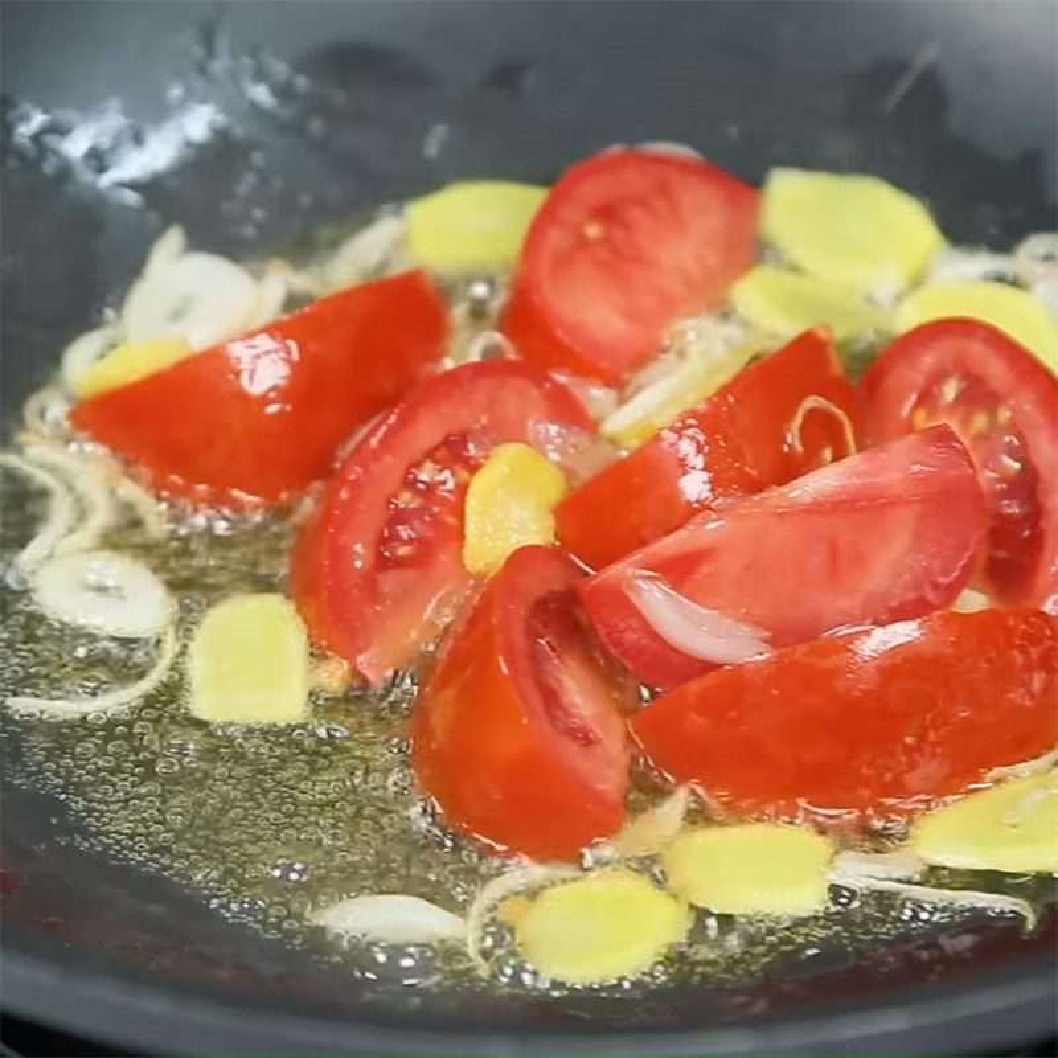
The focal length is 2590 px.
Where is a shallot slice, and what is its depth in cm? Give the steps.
Pixel: (107, 696)
Opposite edges: (13, 712), (175, 659)
Apparent span = sqrt((175 - 13)^2 + (712 - 659)^2) = 170 px
True span: about 2.6 cm
Depth = focal length * true span / apparent span = 2590 * 2.6 / 170 = 39.6 cm
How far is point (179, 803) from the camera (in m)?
0.381
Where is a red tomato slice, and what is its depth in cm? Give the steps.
Pixel: (807, 553)
Opposite edges: (597, 624), (981, 497)
Apparent span = sqrt((981 - 597)^2 + (624 - 497)^2) = 404 px
True span: about 5.9 cm
Depth = focal length * true span / apparent span = 2590 * 5.9 / 404 = 37.8 cm
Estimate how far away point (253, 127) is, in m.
0.494
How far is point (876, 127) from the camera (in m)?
0.490
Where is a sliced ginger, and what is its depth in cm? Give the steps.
Pixel: (849, 229)
Opposite edges: (765, 200), (931, 257)
Apparent span = sqrt((931 - 765)^2 + (257 - 200)^2) = 176 px
True span: about 3.2 cm
Depth = focal length * true span / apparent span = 2590 * 3.2 / 176 = 47.1 cm
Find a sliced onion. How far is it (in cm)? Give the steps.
Pixel: (942, 895)
Opposite edges: (831, 877), (1034, 911)
Apparent span = sqrt((1034 - 831)^2 + (911 - 877)^2) = 206 px
True span: about 2.9 cm
Depth = focal length * true span / apparent span = 2590 * 2.9 / 206 = 36.5 cm
